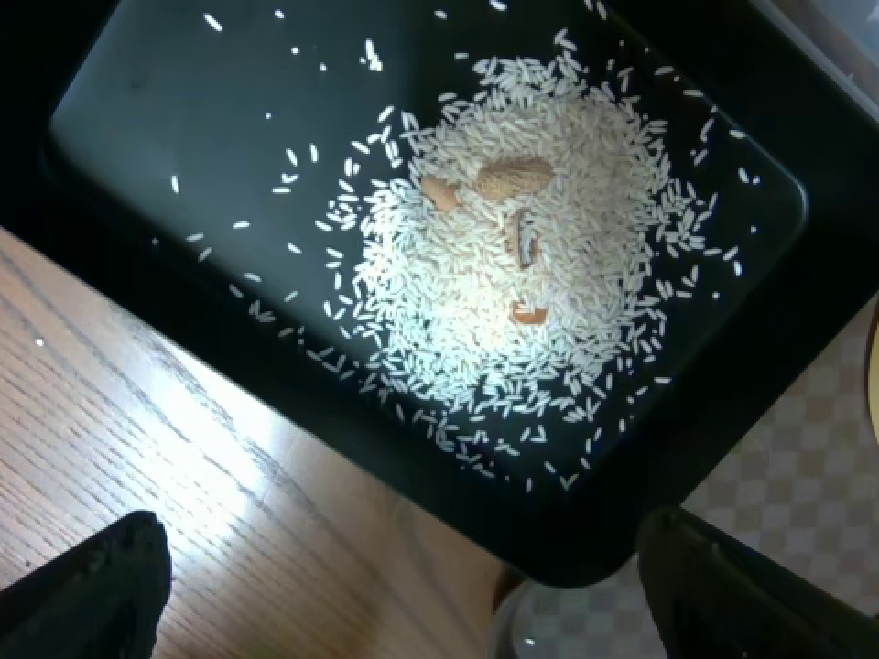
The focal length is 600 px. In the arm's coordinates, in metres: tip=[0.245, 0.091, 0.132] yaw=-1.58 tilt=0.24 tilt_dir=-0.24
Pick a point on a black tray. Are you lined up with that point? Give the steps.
Black tray: pixel (48, 149)
Where the gripper would land: (378, 337)
Error right in the image ≈ -0.119 m
Error up in the image ≈ 0.070 m
Image right, in the arm's axes = (cos(yaw), sin(yaw)) = (cos(-1.58), sin(-1.58)) = (-0.009, -1.000)
Image up, in the arm's axes = (-sin(yaw), cos(yaw)) = (1.000, -0.009)
Move = error right × image right + error up × image up = -0.119 × (-0.009, -1.000) + 0.070 × (1.000, -0.009) = (0.071, 0.118) m
New position = tip + move = (0.245, 0.091) + (0.071, 0.118) = (0.316, 0.209) m
Length of the move = √(0.071² + 0.118²) = 0.138 m
Lined up (within 0.02 m)? 0.138 ≥ 0.02, so no
